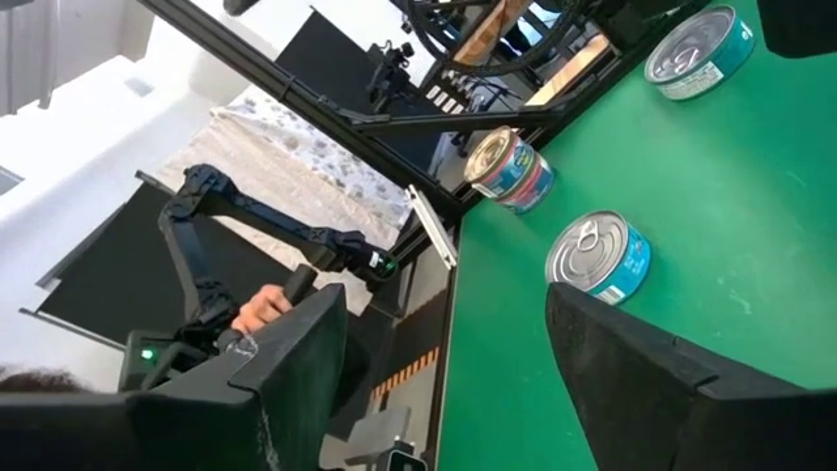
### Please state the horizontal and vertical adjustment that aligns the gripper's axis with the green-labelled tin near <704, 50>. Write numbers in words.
Right twenty-five centimetres, then up eight centimetres.

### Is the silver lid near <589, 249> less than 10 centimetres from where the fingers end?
Nope.

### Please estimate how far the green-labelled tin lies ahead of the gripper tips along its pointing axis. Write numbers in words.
Thirty-two centimetres.

